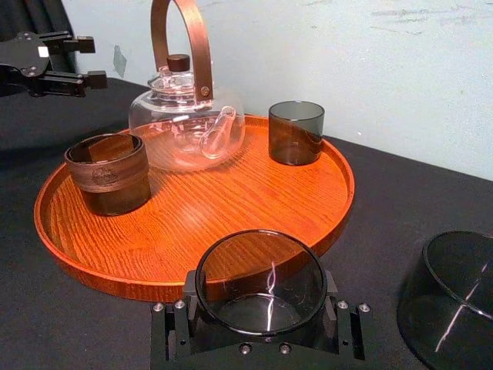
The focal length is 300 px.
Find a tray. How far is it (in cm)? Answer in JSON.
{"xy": [230, 193], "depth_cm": 32.6}
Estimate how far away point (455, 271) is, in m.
0.20
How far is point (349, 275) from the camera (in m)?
0.23
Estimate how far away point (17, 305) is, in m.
0.22
